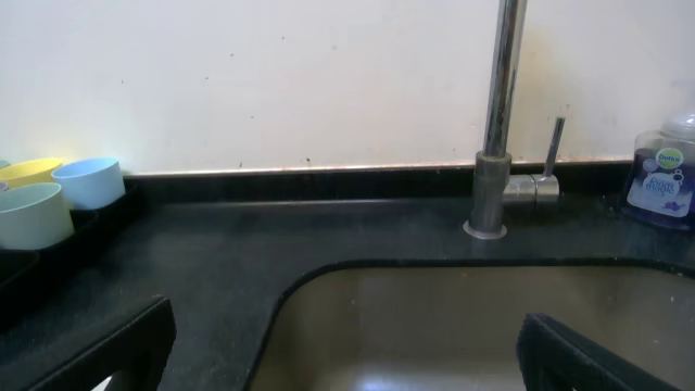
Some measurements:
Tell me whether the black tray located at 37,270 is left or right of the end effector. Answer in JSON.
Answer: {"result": "left"}
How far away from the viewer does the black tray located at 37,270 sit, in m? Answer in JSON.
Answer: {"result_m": 0.351}
